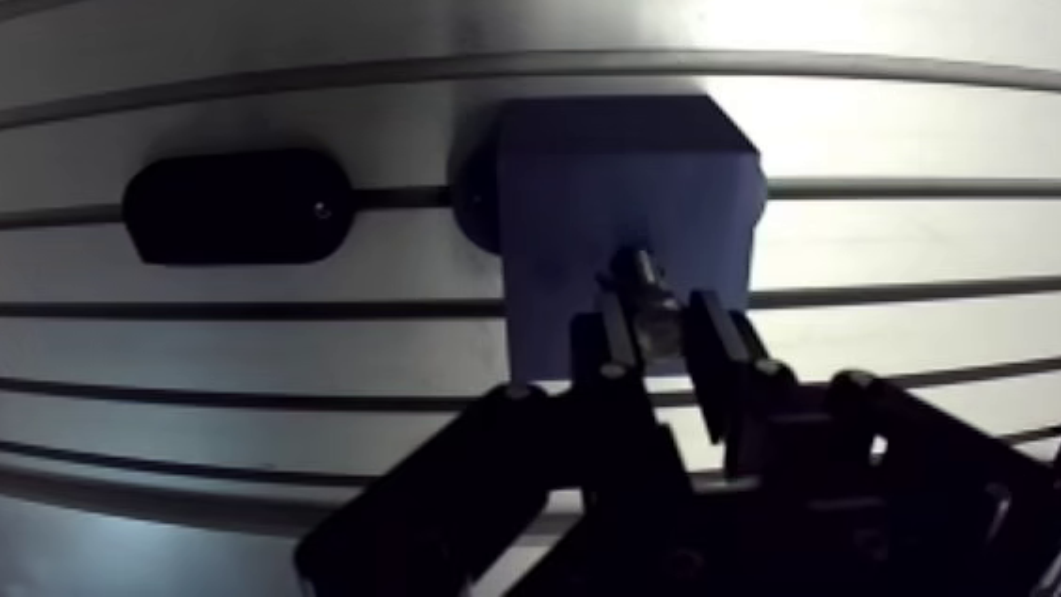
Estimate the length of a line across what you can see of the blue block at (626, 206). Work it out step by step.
True size: about 8.0 cm
Edge pixels: (495, 254), (759, 159)
Size in the image = sqrt((759 - 495)^2 + (254 - 159)^2) = 281 px
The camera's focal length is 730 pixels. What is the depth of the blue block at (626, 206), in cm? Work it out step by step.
Depth = focal length * true size / size in the image = 730 * 8.0 / 281 = 20.8 cm
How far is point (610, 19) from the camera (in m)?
0.25
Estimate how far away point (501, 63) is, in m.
0.26
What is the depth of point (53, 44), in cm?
24.9
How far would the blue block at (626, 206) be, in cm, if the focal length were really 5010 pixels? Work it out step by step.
Depth = focal length * true size / size in the image = 5010 * 8.0 / 281 = 142.6 cm
